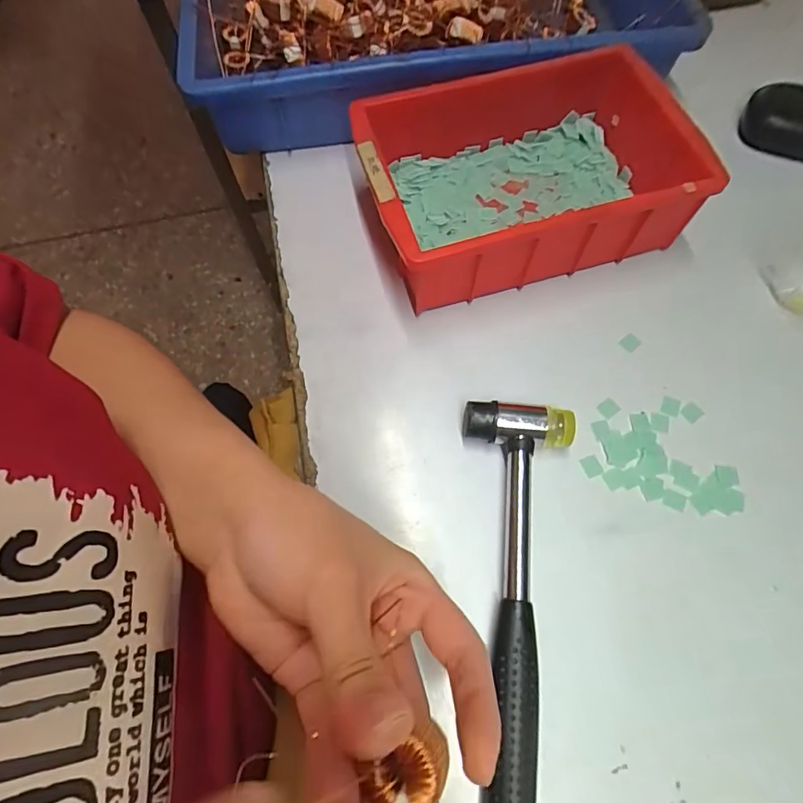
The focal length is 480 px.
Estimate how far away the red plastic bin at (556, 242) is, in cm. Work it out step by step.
Edges: (376, 211), (697, 126)
Actual size ≈ 22.0 cm
Apparent size = sqrt((697 - 376)^2 + (211 - 126)^2) = 332 px
Depth = focal length * actual size / apparent size = 480 * 22.0 / 332 = 31.8 cm
